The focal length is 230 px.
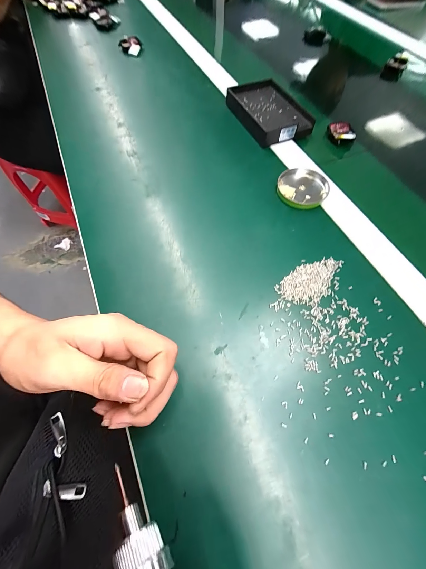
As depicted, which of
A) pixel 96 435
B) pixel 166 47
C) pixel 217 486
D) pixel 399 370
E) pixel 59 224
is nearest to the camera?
pixel 217 486

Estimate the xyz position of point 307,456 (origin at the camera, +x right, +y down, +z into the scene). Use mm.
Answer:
(77, 139, 190)

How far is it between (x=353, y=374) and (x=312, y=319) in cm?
5.9

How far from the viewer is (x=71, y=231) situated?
46.37 inches

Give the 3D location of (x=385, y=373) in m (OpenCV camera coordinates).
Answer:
(0.158, 0.082, 0.214)

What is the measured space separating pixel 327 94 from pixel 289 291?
4.167 ft

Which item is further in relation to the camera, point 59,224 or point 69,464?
point 59,224

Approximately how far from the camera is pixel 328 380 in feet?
0.697

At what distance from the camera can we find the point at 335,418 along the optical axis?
200 millimetres

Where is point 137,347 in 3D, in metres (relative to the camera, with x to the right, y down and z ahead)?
(-0.048, 0.040, 0.149)

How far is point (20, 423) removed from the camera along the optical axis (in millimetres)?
262

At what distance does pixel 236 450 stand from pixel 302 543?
0.072 m

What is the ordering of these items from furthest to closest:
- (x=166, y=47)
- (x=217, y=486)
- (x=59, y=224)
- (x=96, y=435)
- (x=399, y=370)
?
(x=59, y=224) → (x=166, y=47) → (x=96, y=435) → (x=399, y=370) → (x=217, y=486)

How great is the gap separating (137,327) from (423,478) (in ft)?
0.813

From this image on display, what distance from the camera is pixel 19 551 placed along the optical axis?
0.203 m

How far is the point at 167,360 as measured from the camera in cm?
14.9

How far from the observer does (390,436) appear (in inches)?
7.62

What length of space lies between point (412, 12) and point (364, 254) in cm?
88.6

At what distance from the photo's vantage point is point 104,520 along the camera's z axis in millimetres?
223

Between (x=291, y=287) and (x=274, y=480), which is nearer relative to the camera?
(x=274, y=480)

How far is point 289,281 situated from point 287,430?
0.461 feet

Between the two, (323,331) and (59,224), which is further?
(59,224)

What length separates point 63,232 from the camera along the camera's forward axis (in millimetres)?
1180
